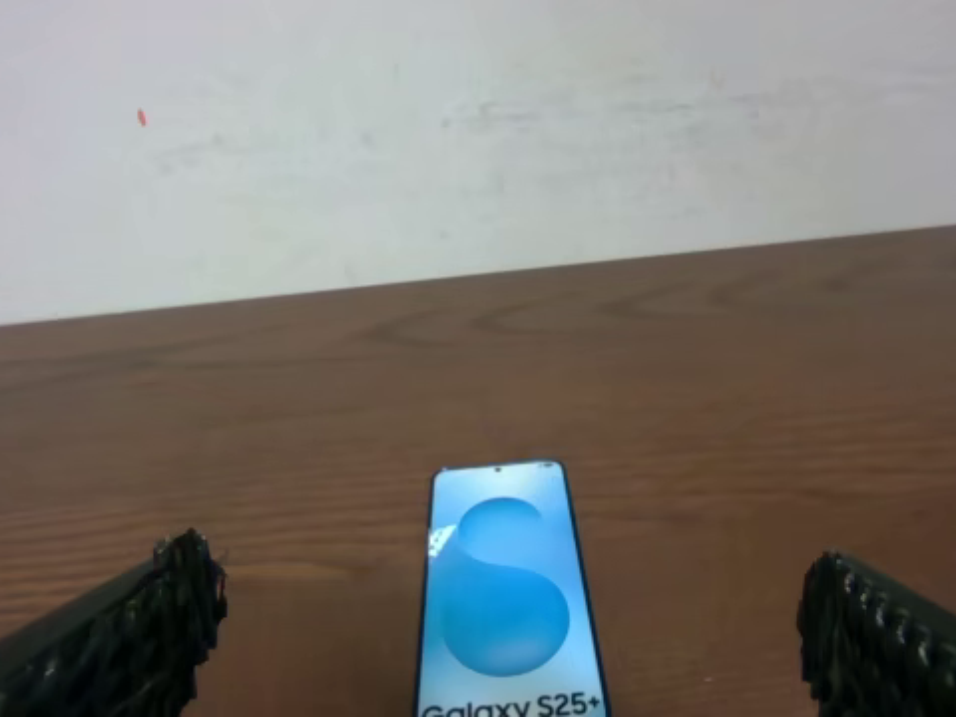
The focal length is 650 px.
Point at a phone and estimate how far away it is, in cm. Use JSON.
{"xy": [510, 658], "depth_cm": 26.1}
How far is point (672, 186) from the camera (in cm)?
61.0
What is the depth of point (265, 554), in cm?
32.5
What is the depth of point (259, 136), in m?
0.535
